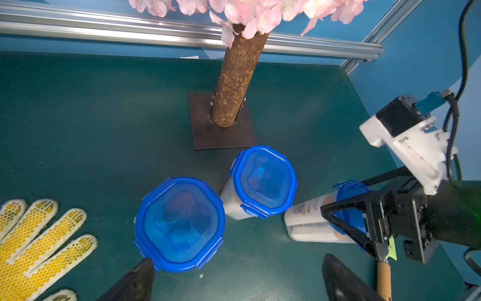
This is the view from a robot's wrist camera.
Question: Estimate the straight-line distance from the gripper tips to the brown trunk located at [241, 59].
Answer: 23.5 cm.

